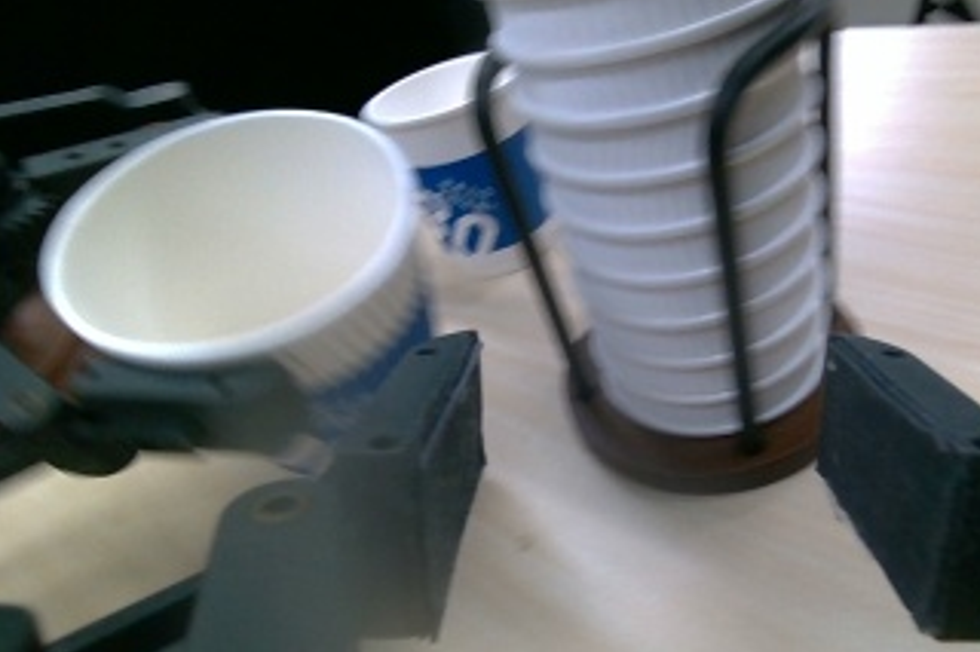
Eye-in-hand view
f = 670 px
The cup at (231, 255): how wide?
a: 123 millimeters b: 84 millimeters
b
